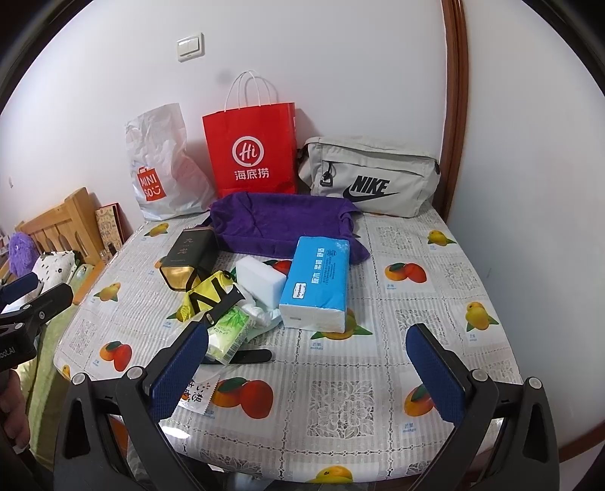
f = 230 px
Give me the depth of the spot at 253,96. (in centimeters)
55
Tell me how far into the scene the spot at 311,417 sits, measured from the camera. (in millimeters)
224
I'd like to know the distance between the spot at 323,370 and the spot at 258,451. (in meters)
0.14
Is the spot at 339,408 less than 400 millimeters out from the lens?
Yes.
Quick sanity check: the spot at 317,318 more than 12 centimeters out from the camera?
Yes.
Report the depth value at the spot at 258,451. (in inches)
7
